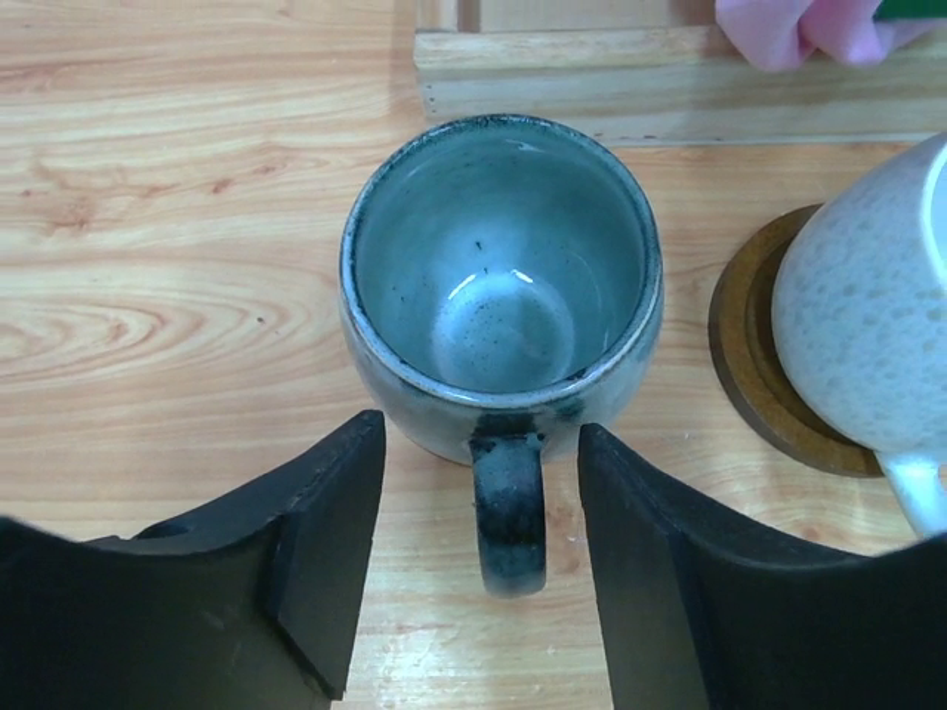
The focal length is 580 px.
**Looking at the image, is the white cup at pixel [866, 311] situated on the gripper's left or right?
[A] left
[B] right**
B

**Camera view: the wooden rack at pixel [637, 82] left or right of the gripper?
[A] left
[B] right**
B

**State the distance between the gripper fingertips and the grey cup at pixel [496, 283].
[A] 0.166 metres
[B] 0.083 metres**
B

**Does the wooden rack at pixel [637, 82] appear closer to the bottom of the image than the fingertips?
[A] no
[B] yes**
A

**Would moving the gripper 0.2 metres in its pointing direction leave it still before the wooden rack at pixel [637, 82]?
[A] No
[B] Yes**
A

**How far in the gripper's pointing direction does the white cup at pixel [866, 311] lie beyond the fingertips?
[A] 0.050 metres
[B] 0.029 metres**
B

